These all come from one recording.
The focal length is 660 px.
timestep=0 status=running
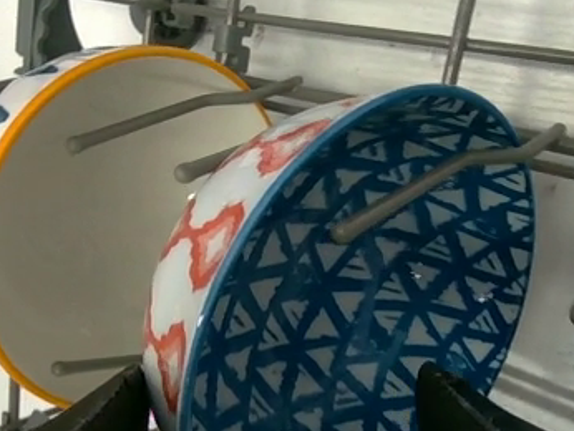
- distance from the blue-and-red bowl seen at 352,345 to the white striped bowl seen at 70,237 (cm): 9.0
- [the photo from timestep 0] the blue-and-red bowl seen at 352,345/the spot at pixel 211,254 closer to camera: spot at pixel 211,254
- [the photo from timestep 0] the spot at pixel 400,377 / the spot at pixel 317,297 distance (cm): 3.6
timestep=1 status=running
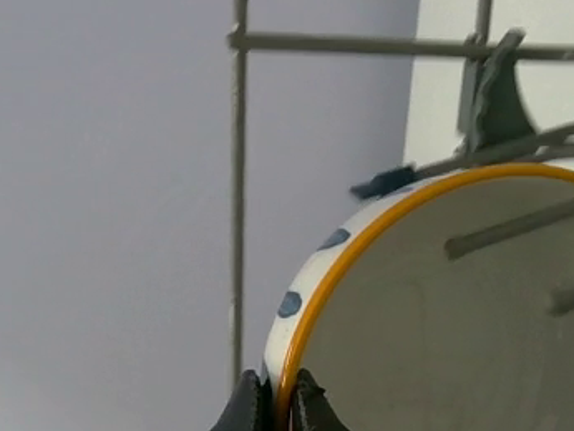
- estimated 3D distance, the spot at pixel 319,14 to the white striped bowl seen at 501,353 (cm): 40.7
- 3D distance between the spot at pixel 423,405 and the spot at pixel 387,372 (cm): 1.6
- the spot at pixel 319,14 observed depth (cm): 53.1
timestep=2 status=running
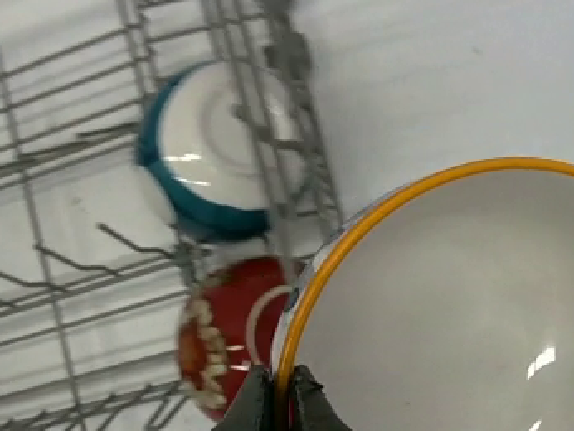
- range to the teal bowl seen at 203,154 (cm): 36.7
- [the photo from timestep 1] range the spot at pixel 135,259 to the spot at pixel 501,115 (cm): 41.6
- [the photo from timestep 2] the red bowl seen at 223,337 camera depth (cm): 35.5
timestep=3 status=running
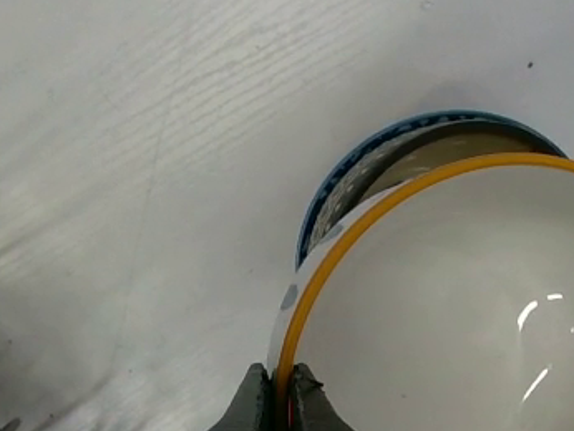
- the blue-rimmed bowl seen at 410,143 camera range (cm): 22.4
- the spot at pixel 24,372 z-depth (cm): 31.7
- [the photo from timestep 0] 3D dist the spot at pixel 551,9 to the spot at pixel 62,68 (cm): 14.5
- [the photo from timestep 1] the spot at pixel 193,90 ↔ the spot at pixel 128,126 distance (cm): 6.1
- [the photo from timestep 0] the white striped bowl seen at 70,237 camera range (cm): 18.4
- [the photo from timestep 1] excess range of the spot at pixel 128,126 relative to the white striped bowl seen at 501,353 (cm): 36.7
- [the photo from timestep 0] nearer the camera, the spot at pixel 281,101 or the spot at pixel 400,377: spot at pixel 400,377
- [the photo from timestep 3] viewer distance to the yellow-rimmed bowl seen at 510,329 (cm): 17.7
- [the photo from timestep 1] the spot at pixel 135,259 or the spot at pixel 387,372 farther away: spot at pixel 135,259
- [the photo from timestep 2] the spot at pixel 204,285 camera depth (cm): 39.1
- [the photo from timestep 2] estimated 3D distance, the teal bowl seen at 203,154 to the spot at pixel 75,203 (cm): 19.7
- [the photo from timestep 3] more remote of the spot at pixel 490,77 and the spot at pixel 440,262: spot at pixel 490,77
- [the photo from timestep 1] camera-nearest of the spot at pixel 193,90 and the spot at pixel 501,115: spot at pixel 501,115
